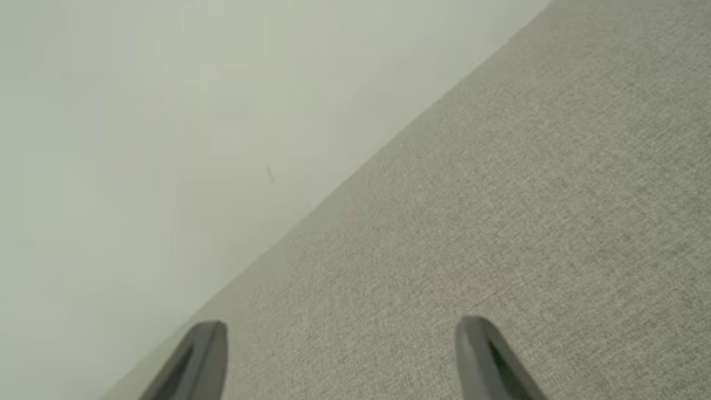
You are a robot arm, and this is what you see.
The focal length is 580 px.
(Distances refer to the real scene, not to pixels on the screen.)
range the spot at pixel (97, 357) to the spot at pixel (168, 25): 43.7cm
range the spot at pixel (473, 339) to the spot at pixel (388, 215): 25.8cm
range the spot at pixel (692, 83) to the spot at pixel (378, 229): 17.6cm
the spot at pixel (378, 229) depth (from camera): 35.4cm
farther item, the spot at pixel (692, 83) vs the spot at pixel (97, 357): the spot at pixel (97, 357)
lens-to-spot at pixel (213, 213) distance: 68.4cm
